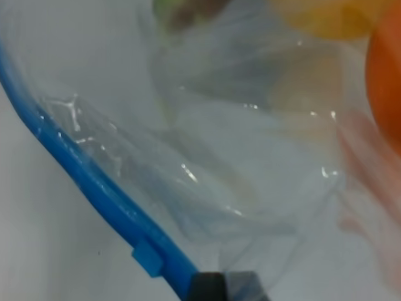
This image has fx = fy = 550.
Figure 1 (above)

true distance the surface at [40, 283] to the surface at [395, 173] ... 29 cm
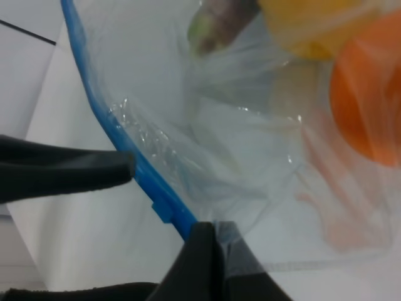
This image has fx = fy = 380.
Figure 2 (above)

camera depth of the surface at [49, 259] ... 53 cm
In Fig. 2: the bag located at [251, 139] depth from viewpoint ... 29 cm
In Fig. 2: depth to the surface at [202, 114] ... 34 cm
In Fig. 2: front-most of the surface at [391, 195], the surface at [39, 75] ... The surface at [391, 195]
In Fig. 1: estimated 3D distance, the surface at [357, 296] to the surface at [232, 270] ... 7 cm
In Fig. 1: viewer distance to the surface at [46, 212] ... 43 cm
